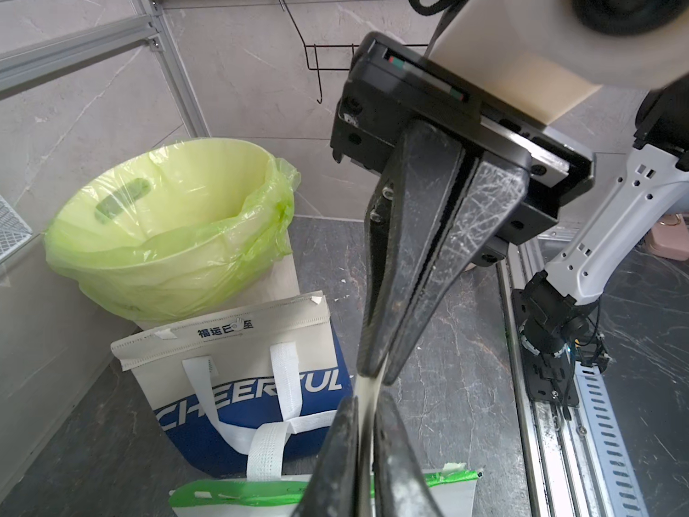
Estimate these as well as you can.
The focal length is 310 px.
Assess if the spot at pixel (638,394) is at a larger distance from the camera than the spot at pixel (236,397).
Yes
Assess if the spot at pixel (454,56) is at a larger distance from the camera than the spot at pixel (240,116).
No
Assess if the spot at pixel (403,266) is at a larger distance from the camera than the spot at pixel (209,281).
No
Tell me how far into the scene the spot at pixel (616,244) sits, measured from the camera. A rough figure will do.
35 centimetres
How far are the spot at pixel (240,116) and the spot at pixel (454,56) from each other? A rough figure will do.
74 centimetres
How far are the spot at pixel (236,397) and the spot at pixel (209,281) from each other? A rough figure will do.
12 centimetres
